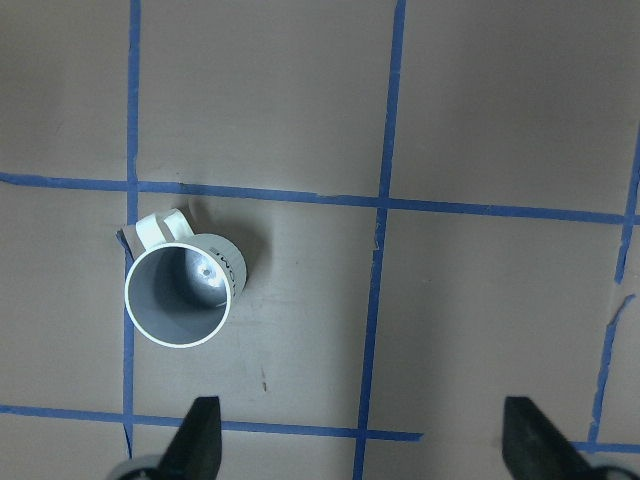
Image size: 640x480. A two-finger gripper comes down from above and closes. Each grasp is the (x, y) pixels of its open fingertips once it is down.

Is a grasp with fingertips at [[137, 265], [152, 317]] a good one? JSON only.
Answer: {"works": false, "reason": "too_narrow"}

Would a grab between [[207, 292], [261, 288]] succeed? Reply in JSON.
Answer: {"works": true}

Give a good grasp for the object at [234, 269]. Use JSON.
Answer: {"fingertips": [[186, 225], [242, 315]]}

